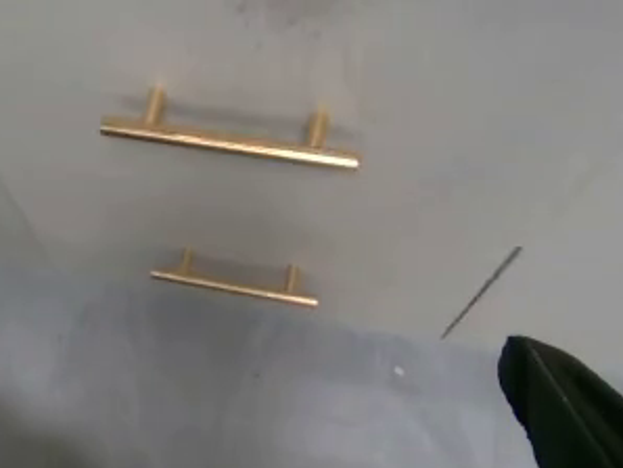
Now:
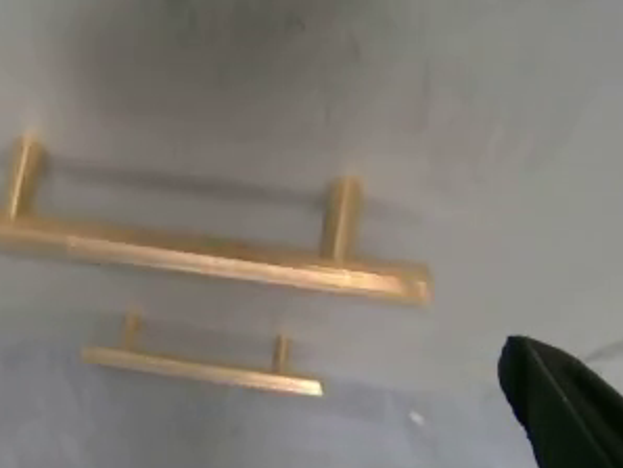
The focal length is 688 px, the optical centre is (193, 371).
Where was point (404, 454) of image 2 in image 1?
[388, 398]
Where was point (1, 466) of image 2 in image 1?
[71, 393]
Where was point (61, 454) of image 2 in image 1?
[119, 386]
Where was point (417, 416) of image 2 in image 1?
[399, 370]
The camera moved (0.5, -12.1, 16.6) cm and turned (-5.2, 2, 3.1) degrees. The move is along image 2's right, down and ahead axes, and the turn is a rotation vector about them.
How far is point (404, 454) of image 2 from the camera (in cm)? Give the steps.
Match in image 1: (388, 398)
Lens distortion: small
Corrected for the turn = (388, 398) rotated by (5.2, -2, -3.1) degrees = (362, 326)
Shift in y = 326 - 454 = -128 px
Pixels from centre = 326 - 371 = -45 px
Depth = (focal length × move down - pixels from centre × move ahead) / shift = (688 × (-12.1) - (-45) × 16.6) / (-128) = (-8324.8 - (-747)) / (-128) = -7577.8 / (-128) = 59.2 cm
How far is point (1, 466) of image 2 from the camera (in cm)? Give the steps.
Match in image 1: (71, 393)
Lens distortion: small
Corrected for the turn = (71, 393) rotated by (5.2, -2, -3.1) degrees = (46, 338)
Shift in y = 338 - 466 = -128 px
Pixels from centre = 338 - 371 = -33 px
Depth = (focal length × move down - pixels from centre × move ahead) / shift = (688 × (-12.1) - (-33) × 16.6) / (-128) = (-8324.8 - (-547.8)) / (-128) = -7777 / (-128) = 60.8 cm
